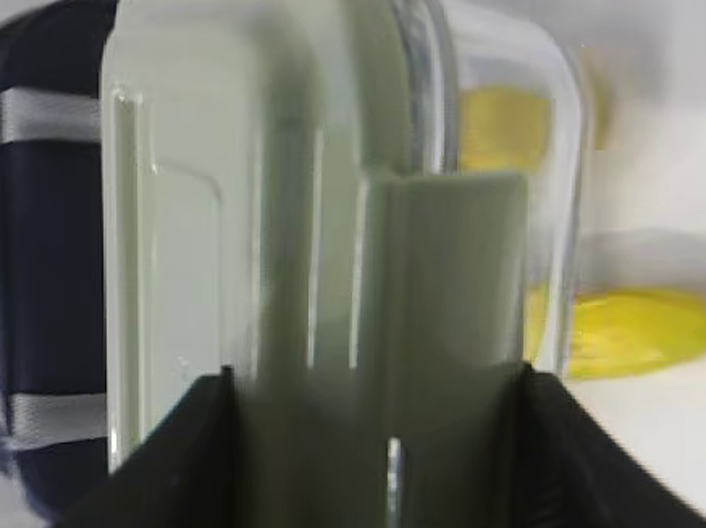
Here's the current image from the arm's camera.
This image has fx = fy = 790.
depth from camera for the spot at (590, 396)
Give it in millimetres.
336 millimetres
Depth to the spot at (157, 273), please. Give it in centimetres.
14.0 centimetres
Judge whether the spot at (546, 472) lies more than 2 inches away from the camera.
yes
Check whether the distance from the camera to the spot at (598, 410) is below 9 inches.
no
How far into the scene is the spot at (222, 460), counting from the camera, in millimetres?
98 millimetres
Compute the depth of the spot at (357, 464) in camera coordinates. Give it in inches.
3.8 inches
